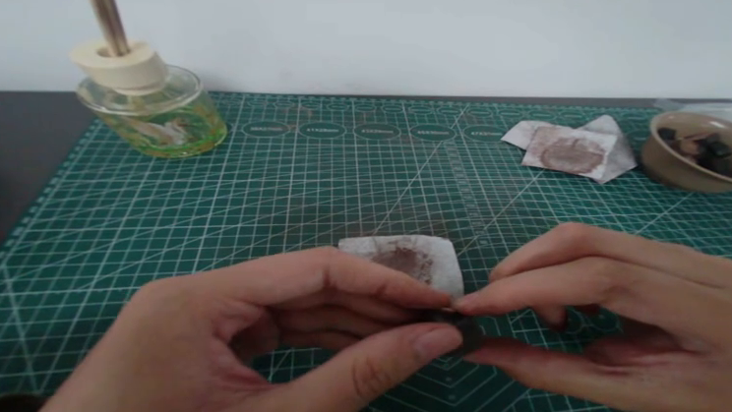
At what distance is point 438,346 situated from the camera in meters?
0.092

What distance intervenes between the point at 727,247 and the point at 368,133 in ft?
1.011

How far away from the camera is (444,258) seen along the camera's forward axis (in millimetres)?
190

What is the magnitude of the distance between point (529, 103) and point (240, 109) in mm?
293

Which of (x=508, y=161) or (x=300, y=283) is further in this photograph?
(x=508, y=161)

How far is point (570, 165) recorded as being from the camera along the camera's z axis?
24.7cm

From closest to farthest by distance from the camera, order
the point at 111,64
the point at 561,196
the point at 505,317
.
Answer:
the point at 505,317 < the point at 111,64 < the point at 561,196

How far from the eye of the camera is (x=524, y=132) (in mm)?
276

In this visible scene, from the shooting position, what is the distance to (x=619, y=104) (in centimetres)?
33.3

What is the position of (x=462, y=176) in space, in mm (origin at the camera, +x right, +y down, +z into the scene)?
(81, -32, 249)

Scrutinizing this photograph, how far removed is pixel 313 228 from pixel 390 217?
0.179ft

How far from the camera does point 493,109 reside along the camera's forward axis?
315 mm

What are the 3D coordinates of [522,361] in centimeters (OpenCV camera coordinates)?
(5.7, 7.5, 10.3)

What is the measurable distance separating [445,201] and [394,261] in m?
0.079

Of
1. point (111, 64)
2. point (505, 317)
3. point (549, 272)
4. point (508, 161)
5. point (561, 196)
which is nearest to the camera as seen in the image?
point (549, 272)

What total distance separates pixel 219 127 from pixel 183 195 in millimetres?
78

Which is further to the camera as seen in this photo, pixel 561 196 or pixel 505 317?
pixel 561 196

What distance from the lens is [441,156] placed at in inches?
10.39

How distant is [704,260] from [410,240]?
0.137m

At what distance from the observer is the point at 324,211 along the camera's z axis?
22.2 cm

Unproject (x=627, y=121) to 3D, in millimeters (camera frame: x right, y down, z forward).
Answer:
(283, -121, 313)

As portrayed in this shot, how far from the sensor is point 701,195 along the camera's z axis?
0.796 ft
